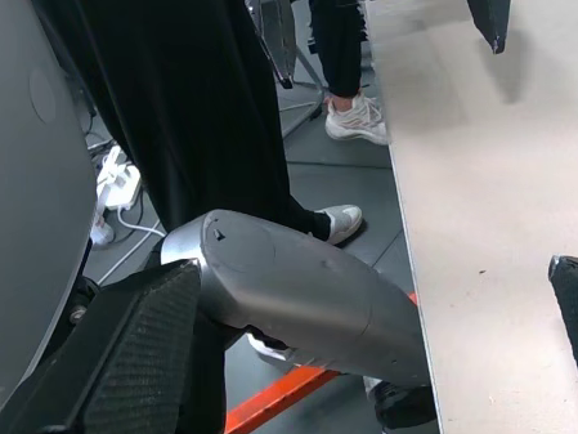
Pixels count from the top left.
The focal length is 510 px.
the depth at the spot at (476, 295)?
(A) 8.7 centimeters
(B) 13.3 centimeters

(B) 13.3 centimeters

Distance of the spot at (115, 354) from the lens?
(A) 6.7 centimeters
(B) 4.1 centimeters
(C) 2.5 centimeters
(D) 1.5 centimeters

(A) 6.7 centimeters

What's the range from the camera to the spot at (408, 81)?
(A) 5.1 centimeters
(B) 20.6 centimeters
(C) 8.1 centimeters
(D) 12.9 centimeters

(B) 20.6 centimeters

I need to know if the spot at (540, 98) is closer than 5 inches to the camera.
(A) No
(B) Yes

(A) No

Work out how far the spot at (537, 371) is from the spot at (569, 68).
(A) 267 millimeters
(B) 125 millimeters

(B) 125 millimeters

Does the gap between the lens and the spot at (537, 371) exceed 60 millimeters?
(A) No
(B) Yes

(B) Yes

